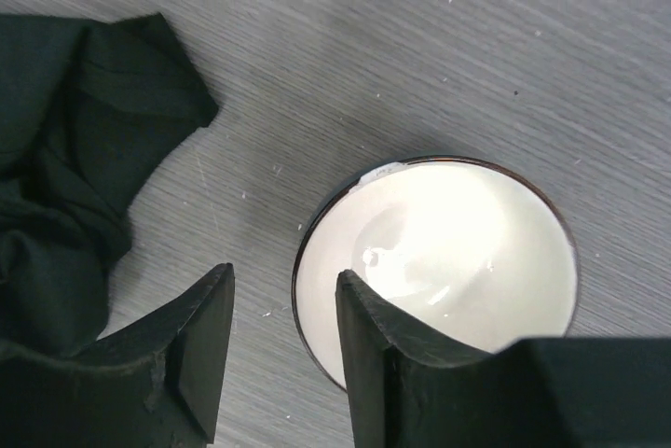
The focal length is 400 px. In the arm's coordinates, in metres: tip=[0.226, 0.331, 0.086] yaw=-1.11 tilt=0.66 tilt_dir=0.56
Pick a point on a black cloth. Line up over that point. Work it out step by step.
Black cloth: pixel (1, 167)
Spot straight below the gripper: (295, 232)
Error right in the image ~ -0.127 m
Error up in the image ~ 0.039 m
Image right, in the arm's axes = (cos(yaw), sin(yaw)) = (cos(-1.11), sin(-1.11)) = (0.445, -0.896)
Image up, in the arm's axes = (-sin(yaw), cos(yaw)) = (0.896, 0.445)
Move = error right * image right + error up * image up = -0.127 * (0.445, -0.896) + 0.039 * (0.896, 0.445) = (-0.022, 0.131) m
Goal = tip + move = (0.226, 0.331) + (-0.022, 0.131) = (0.204, 0.462) m
Distance to move = sqrt((-0.022)**2 + 0.131**2) = 0.133 m
Already lined up (within 0.02 m)? 0.133 >= 0.02, so no
